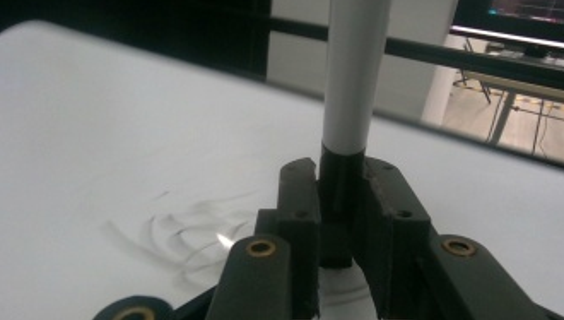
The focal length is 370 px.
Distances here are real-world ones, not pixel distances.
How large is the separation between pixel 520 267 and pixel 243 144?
10.1cm

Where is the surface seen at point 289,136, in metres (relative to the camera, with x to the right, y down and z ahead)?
(0.003, -0.009, 0.141)

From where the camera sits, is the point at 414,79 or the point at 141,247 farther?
the point at 414,79

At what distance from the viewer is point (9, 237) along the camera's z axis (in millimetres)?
156

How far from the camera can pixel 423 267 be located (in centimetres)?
6.8

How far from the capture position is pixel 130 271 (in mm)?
132

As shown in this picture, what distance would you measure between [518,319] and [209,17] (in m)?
1.246

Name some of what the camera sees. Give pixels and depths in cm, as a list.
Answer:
- scribbles [182,228]: 13.6 cm
- marker [356,52]: 7.2 cm

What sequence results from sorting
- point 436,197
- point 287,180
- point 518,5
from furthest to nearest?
point 518,5 → point 436,197 → point 287,180

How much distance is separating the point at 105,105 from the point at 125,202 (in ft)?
0.192

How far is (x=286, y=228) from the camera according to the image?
0.074 meters

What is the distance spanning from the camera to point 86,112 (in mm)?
182

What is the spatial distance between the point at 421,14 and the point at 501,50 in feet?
1.010

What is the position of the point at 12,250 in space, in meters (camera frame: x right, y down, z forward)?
(-0.106, 0.036, 0.152)

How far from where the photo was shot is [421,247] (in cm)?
7.1

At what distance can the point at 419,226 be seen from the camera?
7.0cm

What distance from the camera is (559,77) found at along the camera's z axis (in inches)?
27.33

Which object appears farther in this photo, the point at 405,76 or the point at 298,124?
the point at 405,76
